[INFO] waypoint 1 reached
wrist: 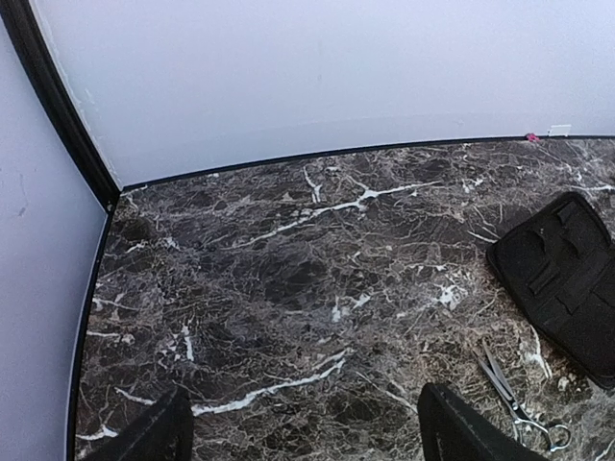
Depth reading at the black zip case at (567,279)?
29.3 cm
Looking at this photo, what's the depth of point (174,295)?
34.0 cm
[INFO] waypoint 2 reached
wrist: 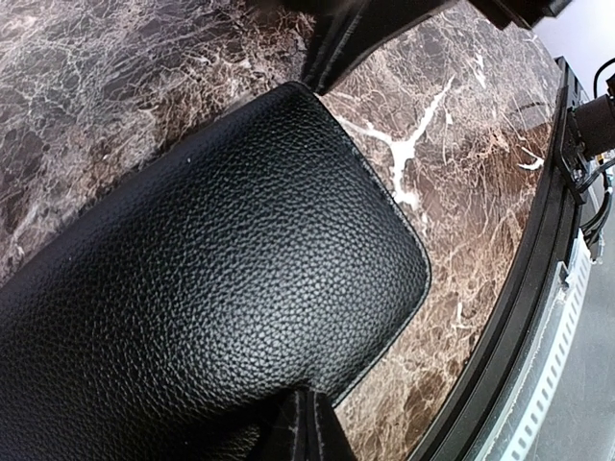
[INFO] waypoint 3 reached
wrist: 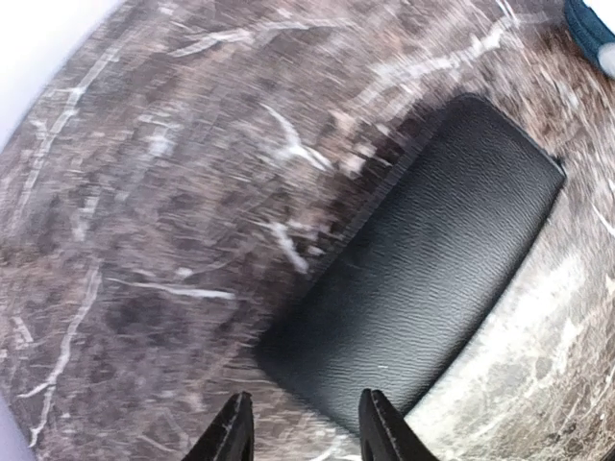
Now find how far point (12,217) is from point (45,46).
23.0 cm
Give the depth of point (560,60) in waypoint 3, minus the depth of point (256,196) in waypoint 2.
9.8 cm
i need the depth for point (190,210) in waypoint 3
24.3 cm
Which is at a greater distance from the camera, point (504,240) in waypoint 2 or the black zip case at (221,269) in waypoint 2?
Point (504,240) in waypoint 2
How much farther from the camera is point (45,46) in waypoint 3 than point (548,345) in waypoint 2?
10.3 cm
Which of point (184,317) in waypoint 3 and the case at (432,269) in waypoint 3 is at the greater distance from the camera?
Point (184,317) in waypoint 3
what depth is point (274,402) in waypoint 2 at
9.0 cm
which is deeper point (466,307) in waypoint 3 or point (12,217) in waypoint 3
Point (12,217) in waypoint 3
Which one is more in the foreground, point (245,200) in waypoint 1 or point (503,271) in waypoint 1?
Point (503,271) in waypoint 1
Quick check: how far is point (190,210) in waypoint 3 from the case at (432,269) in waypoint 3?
17.6 cm
